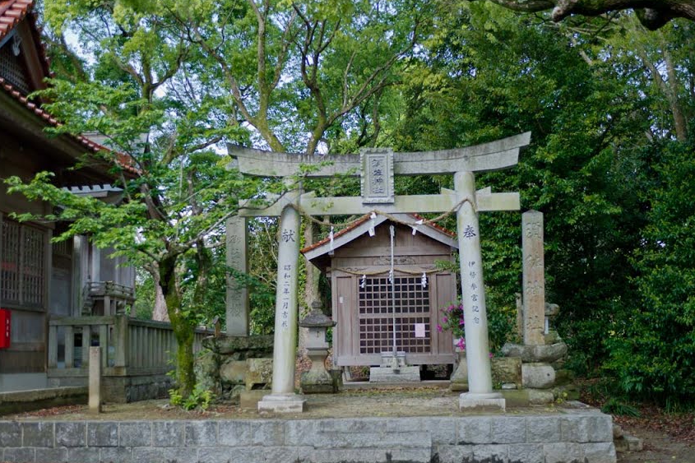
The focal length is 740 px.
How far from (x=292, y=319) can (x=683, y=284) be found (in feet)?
24.2

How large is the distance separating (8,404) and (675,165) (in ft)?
40.7

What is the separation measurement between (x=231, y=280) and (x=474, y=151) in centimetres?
448

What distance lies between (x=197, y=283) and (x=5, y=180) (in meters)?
3.59

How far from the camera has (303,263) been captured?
2672cm

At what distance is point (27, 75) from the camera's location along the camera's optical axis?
1321 cm

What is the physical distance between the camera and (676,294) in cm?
1345

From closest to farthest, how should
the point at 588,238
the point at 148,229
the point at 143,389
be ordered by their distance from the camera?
the point at 148,229
the point at 143,389
the point at 588,238

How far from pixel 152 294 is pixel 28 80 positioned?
25233 mm

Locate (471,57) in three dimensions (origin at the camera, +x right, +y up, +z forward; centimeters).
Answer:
(326, 455, 1960)

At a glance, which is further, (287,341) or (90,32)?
(90,32)

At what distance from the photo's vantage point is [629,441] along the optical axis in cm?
997

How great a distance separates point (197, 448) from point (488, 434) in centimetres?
353

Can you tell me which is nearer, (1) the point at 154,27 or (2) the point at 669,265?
(2) the point at 669,265

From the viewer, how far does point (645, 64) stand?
68.6 feet

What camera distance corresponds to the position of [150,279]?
32.3 m

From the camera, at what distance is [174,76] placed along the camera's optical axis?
955 inches

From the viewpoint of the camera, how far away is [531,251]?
1167 cm

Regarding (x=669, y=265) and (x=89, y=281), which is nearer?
(x=669, y=265)

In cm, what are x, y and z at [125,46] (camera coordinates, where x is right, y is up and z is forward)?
(-613, 510, 2061)

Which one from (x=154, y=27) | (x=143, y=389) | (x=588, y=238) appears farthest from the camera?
(x=154, y=27)

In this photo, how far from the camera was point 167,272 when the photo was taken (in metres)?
10.9

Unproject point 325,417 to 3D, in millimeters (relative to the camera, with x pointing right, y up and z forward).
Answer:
(-280, -2344, 9333)
